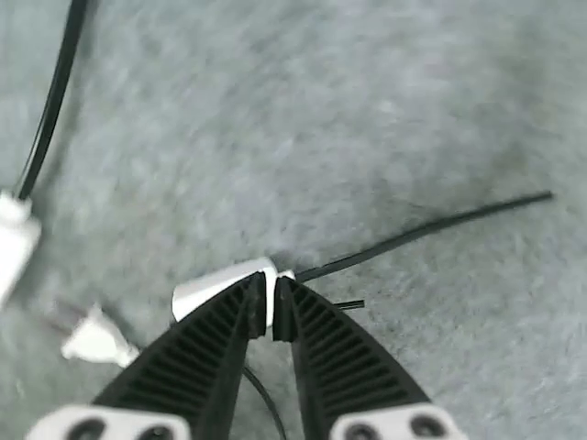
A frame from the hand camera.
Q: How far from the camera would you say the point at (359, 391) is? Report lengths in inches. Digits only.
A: 3.3
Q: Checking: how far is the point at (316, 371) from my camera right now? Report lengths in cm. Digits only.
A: 9.1
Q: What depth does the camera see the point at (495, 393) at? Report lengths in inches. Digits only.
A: 10.2
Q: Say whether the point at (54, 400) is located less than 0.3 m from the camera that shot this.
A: Yes
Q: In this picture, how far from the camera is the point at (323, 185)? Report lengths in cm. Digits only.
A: 19.9
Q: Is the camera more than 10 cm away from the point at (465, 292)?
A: Yes
